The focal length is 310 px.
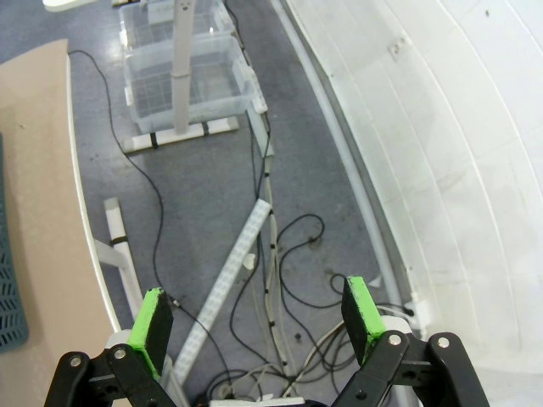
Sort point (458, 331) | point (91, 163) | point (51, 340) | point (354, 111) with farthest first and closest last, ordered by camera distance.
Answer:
point (354, 111) > point (91, 163) > point (458, 331) > point (51, 340)

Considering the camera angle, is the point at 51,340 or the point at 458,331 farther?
the point at 458,331

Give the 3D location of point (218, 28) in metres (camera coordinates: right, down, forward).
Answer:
(-0.266, -0.923, 1.344)

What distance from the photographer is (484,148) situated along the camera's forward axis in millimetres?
768

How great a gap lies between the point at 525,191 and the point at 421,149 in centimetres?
44.1

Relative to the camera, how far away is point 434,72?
85.2cm

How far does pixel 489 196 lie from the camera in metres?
0.79

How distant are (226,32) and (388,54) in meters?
0.74

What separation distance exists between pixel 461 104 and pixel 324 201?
2.347 feet

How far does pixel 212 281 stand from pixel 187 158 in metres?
0.52

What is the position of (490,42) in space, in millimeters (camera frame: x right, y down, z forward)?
(619, -479, 614)

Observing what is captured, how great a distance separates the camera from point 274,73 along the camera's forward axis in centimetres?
145.2

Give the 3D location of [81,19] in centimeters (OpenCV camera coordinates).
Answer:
(-109.3, -110.6, 127.5)

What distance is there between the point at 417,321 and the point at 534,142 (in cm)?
87.7

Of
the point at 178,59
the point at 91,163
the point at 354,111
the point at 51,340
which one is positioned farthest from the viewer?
the point at 354,111

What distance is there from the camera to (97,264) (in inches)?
11.70

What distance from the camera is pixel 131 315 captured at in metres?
1.05

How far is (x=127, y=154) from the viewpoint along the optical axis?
1.19 m

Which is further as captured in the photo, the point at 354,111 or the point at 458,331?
the point at 354,111

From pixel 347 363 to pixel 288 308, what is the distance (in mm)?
370

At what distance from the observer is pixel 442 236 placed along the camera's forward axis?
1.03m

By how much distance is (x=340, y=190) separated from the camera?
1379 mm

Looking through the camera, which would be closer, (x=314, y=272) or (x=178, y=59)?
(x=178, y=59)
